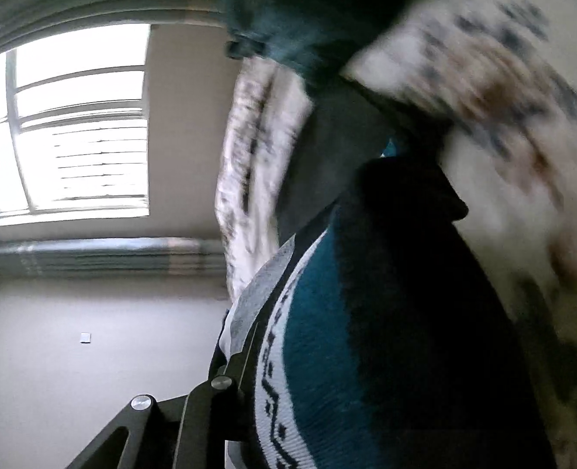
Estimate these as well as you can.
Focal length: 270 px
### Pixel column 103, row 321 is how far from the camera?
Its depth is about 5.9 ft.

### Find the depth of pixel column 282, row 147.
Approximately 1.8 ft.

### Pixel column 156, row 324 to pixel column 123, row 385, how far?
Estimated: 2.1 ft.

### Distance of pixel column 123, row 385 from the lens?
It's about 4.8 ft away.

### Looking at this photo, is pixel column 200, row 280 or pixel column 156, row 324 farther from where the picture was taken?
My answer is pixel column 200, row 280.

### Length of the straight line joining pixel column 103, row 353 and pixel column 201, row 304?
approx 3.4 ft

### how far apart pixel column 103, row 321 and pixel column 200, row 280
approx 3.4 ft

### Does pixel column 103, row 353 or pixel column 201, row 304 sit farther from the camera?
Pixel column 201, row 304 is farther.

